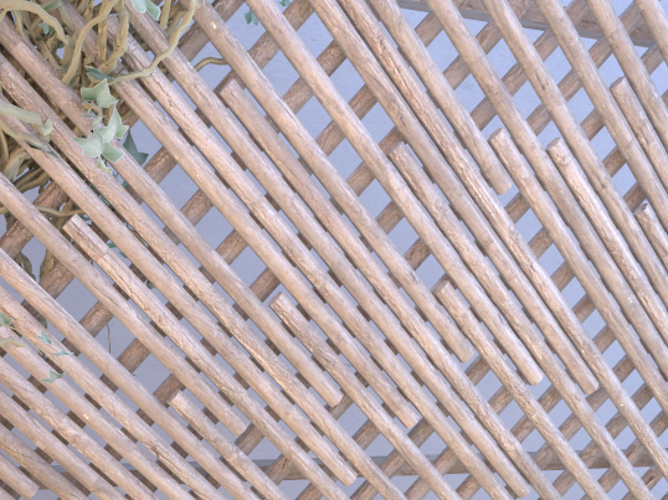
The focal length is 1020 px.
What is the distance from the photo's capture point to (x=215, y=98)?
1.83m

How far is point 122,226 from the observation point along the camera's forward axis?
178 centimetres

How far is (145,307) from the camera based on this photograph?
5.88 feet

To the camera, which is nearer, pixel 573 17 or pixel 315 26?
pixel 573 17

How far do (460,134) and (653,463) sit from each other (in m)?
0.82

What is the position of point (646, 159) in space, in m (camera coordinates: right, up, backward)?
(0.58, 0.16, -2.10)

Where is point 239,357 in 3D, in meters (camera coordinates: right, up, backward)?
(-0.16, -0.17, -1.84)

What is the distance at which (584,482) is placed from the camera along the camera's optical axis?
2.08 meters

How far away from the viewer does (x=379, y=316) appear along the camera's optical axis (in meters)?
1.92

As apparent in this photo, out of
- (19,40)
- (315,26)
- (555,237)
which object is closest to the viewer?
(19,40)

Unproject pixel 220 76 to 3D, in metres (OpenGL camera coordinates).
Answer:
(-0.29, 0.41, -3.20)

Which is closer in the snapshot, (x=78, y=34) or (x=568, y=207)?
(x=78, y=34)

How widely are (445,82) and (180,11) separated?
0.43m

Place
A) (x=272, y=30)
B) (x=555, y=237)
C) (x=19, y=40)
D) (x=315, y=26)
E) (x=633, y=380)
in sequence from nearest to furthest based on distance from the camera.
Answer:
1. (x=19, y=40)
2. (x=272, y=30)
3. (x=555, y=237)
4. (x=315, y=26)
5. (x=633, y=380)

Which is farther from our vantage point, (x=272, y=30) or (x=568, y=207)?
(x=568, y=207)

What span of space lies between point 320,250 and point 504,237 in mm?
347

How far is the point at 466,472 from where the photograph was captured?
2.10 metres

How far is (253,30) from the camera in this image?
127 inches

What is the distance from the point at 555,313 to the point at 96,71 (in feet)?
2.85

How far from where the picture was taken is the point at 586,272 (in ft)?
6.76

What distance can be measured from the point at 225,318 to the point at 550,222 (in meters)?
0.63

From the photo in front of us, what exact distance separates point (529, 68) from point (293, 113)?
1.40ft

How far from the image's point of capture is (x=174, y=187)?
3.17 m
